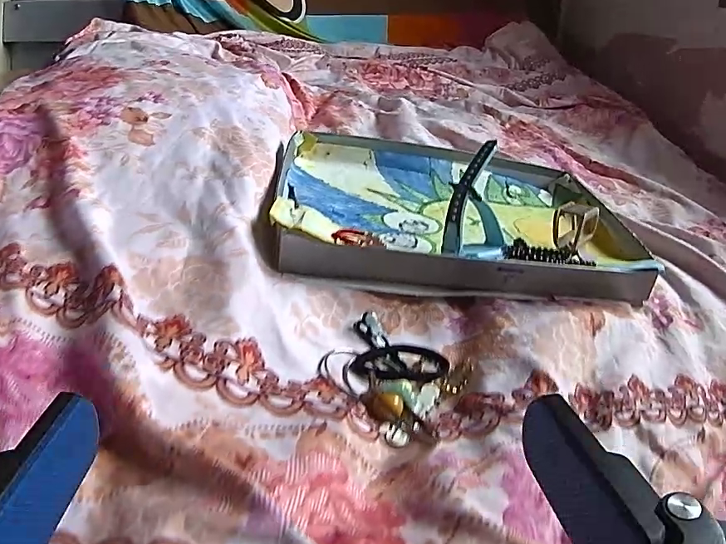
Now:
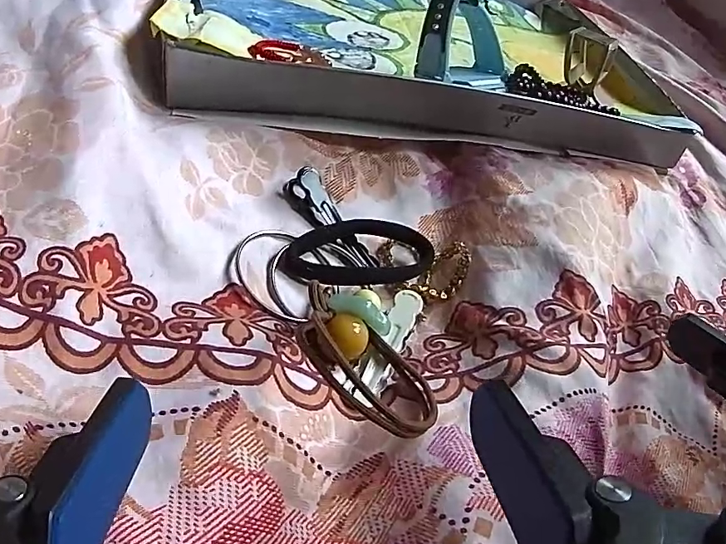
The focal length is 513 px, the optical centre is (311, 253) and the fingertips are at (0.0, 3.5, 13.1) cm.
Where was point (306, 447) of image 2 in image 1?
[363, 456]
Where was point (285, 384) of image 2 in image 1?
[353, 425]
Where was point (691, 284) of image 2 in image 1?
[646, 379]
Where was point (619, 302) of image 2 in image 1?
[582, 393]
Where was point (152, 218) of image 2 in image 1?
[276, 335]
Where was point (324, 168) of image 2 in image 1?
[380, 314]
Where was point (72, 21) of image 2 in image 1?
[215, 208]
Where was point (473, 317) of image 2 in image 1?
[471, 400]
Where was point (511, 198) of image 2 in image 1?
[504, 330]
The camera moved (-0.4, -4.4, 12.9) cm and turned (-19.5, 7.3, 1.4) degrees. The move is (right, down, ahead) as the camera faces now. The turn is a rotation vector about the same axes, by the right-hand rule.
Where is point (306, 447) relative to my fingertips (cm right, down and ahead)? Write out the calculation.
Match in image 1: (363, 456)
Lens distortion: small
Without the rotation = (363, 456) rotated by (19.5, -7.3, -1.4) degrees = (298, 271)
Disparity in y = 271 - 447 = -176 px
Pixels from centre = 271 - 253 = 18 px
Depth = (focal length * move down - pixels from centre * move ahead) / disparity = (513 * (-4.4) - 18 * 12.9) / (-176) = (-2257.2 - 232.2) / (-176) = -2489.4 / (-176) = 14.1 cm
Right of the camera ≈ -0.1 cm
Down from the camera ≈ 5.6 cm
Offset = (right, down, depth) - fingertips = (-0.1, 5.6, 14.1) - (0.0, 3.5, 13.1) = (-0.1, 2.1, 1.0) cm
Between the fingers? no
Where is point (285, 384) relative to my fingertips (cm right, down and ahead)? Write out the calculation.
Match in image 1: (353, 425)
Lens distortion: small
Without the rotation = (353, 425) rotated by (19.5, -7.3, -1.4) degrees = (288, 244)
Disparity in y = 244 - 384 = -140 px
Pixels from centre = 244 - 253 = -9 px
Depth = (focal length * move down - pixels from centre * move ahead) / disparity = (513 * (-4.4) - (-9) * 12.9) / (-140) = (-2257.2 - (-116.1)) / (-140) = -2141.1 / (-140) = 15.3 cm
Right of the camera = (x - centre x) * depth / focal length = (285 - 311) * 15.3 / 513 = -0.8 cm
Down from the camera = (y - centre y) * depth / focal length = (384 - 253) * 15.3 / 513 = 3.9 cm
Offset = (right, down, depth) - fingertips = (-0.8, 3.9, 15.3) - (0.0, 3.5, 13.1) = (-0.8, 0.4, 2.2) cm
Between the fingers? no
